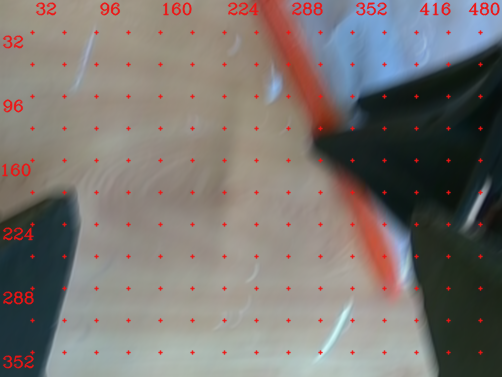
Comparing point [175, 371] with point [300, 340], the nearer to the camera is point [175, 371].
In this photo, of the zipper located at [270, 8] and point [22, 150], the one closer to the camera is point [22, 150].
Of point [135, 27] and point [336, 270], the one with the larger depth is point [336, 270].
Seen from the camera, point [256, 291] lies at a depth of 267 millimetres.
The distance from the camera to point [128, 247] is 218 millimetres.
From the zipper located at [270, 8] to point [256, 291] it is 128 millimetres.
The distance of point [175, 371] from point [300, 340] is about 76 millimetres.
